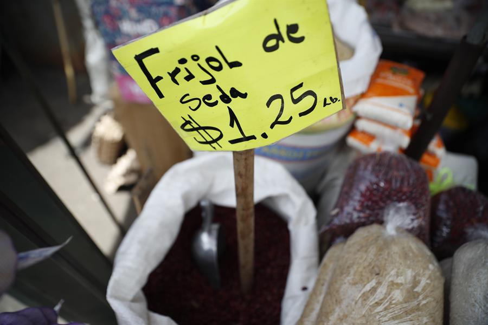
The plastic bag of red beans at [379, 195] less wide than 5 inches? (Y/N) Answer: N.
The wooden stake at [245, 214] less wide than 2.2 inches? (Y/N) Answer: Y.
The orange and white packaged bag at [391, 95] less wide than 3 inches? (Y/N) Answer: N.
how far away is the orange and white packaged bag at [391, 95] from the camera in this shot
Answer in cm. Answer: 79.9
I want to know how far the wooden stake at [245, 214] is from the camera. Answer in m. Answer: 0.552
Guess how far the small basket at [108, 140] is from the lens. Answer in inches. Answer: 54.4
